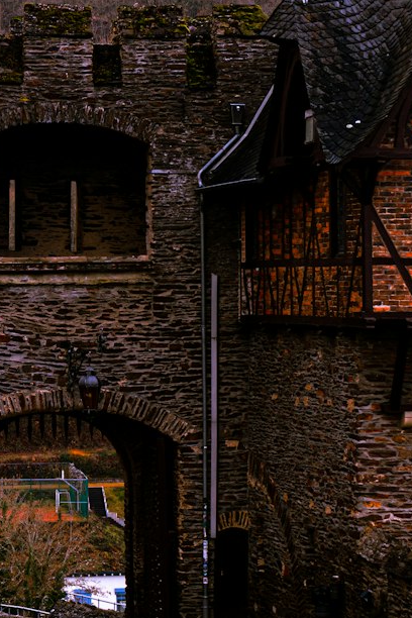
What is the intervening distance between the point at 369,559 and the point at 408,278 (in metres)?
2.85

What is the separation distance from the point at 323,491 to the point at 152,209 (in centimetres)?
418

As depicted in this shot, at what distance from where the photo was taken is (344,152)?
53.5 ft

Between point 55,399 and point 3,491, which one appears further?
point 3,491

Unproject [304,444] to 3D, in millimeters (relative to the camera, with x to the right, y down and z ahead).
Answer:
(1079, 1486, 18488)

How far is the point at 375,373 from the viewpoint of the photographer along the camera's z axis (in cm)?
1702

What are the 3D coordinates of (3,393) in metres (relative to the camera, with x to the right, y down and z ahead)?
(-2.39, 0.99, 19.64)

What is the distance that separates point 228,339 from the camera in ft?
66.6

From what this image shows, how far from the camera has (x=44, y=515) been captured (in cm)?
4385

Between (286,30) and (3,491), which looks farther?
(3,491)

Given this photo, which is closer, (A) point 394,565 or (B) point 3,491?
(A) point 394,565

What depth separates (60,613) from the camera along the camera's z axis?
28014mm

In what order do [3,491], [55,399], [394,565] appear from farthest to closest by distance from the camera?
1. [3,491]
2. [55,399]
3. [394,565]

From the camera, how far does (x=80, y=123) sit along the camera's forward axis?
19.7m

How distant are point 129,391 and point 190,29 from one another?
446 cm

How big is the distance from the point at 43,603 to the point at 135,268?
59.7ft

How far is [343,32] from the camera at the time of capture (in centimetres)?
1738

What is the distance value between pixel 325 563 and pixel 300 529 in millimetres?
777

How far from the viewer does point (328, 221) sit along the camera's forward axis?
17.5 meters

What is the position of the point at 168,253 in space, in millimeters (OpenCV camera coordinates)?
(-458, -667, 20114)

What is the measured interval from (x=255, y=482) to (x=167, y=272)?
273 centimetres

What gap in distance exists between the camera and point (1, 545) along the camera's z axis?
3800 cm

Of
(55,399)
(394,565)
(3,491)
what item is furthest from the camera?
(3,491)
